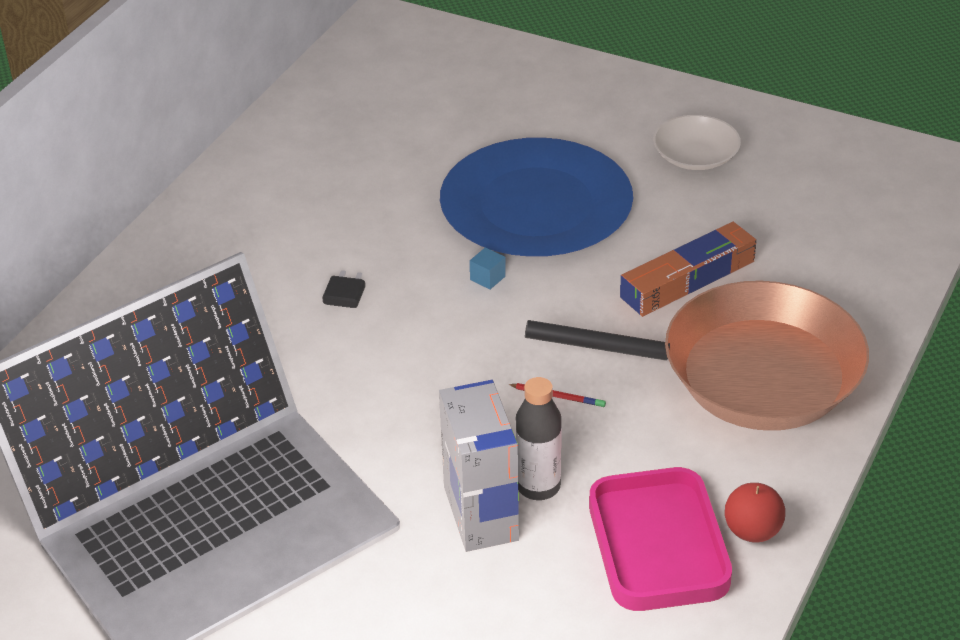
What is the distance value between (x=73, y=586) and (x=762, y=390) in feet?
2.704

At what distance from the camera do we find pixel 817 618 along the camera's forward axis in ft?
9.358

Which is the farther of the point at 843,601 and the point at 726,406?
the point at 843,601

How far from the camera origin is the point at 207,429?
2.074 m

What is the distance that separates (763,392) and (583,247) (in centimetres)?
33.2

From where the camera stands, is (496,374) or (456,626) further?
(496,374)

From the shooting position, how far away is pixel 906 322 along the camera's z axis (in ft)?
7.348

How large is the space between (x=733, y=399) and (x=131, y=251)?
815 mm

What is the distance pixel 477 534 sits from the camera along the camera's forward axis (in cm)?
196.3

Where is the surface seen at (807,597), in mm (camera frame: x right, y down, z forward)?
(352, 298, 1944)

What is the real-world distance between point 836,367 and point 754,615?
0.398 meters

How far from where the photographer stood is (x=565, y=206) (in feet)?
7.944

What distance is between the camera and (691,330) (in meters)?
2.210

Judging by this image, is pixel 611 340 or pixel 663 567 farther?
pixel 611 340

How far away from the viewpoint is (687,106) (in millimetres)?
2593

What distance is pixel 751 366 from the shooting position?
2.182 metres

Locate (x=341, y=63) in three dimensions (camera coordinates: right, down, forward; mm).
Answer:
(-206, -382, 2696)
